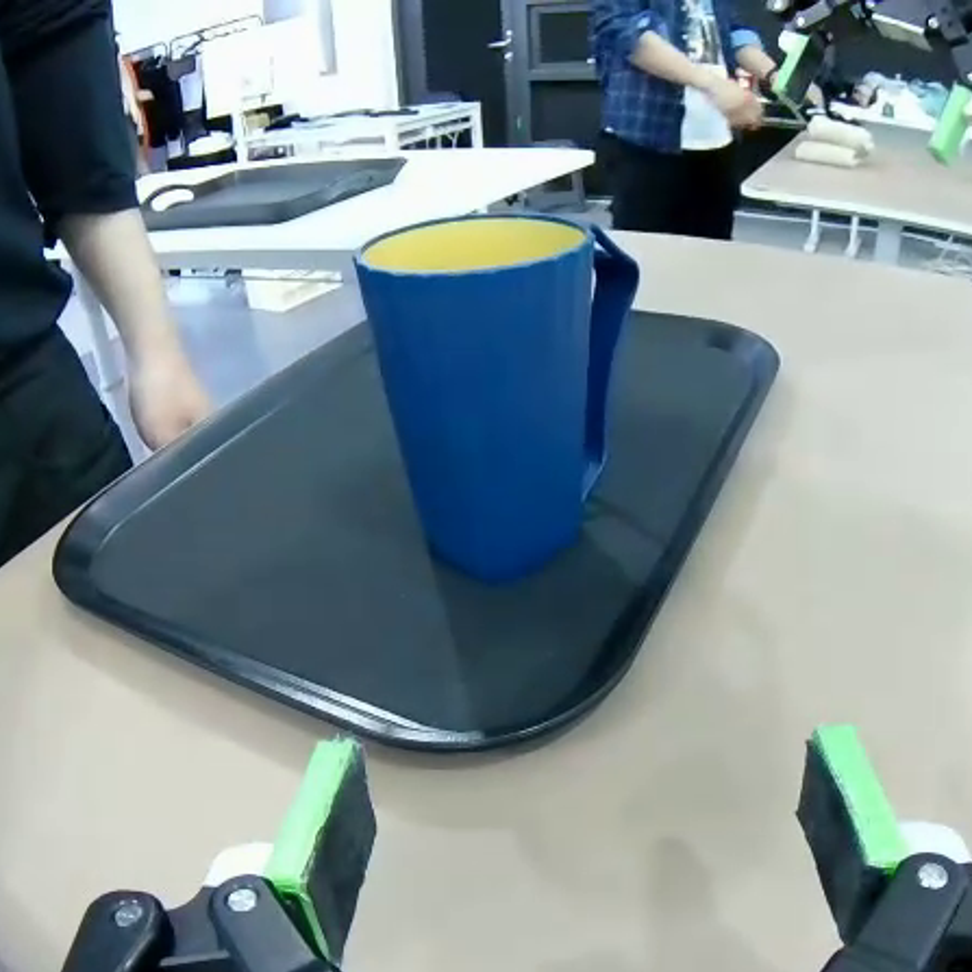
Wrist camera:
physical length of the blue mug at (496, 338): 12.8 cm
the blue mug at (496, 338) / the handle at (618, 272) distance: 7.9 cm
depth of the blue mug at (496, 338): 23.0 cm
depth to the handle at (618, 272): 28.6 cm
